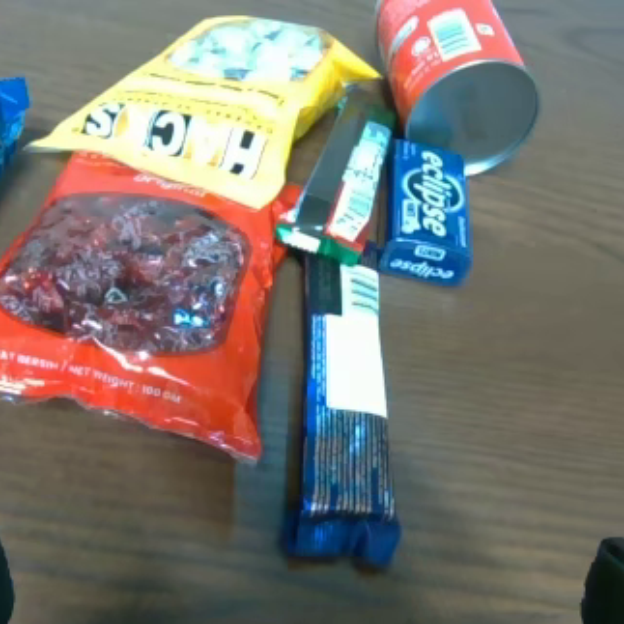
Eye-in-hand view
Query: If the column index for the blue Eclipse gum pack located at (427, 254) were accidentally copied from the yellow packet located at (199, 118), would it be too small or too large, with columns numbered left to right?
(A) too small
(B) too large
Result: (A) too small
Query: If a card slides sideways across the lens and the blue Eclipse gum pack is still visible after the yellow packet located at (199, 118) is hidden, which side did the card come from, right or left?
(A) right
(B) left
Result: (B) left
